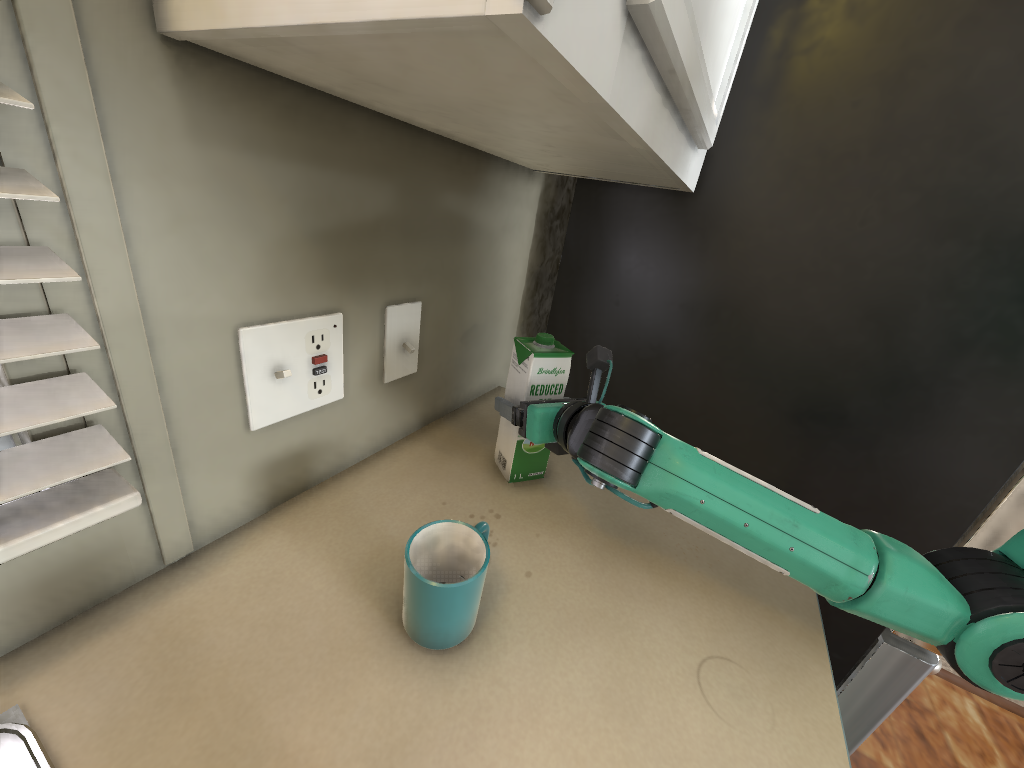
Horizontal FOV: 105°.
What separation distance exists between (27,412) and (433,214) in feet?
1.51

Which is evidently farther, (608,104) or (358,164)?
(358,164)

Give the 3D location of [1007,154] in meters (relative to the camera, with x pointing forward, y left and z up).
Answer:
(0.499, -0.626, 0.290)

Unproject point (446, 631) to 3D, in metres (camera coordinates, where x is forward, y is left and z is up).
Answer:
(0.366, 0.061, -0.229)

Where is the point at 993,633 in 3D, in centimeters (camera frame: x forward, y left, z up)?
(33.2, -40.5, -21.0)

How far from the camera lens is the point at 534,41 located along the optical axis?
0.18 metres

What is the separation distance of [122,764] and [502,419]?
489mm

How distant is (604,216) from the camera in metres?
0.76

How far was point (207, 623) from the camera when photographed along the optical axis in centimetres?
36.8

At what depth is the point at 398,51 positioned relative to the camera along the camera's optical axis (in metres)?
0.24

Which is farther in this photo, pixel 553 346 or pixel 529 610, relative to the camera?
pixel 553 346

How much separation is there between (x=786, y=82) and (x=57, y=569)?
101.9 centimetres

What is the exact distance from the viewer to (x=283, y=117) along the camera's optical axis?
1.202ft

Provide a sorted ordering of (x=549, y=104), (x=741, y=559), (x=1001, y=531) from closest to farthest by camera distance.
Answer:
(x=549, y=104), (x=741, y=559), (x=1001, y=531)

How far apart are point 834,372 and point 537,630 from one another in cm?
62.0

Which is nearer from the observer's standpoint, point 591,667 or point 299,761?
point 299,761

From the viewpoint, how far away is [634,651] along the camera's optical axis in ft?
1.34

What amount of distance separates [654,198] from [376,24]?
0.62 meters

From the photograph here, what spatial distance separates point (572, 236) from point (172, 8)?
64.0cm

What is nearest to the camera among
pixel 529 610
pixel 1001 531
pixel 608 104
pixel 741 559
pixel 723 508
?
pixel 608 104

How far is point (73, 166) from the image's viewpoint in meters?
0.26

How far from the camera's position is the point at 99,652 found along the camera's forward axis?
1.095 ft

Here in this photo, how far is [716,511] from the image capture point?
38.4 centimetres
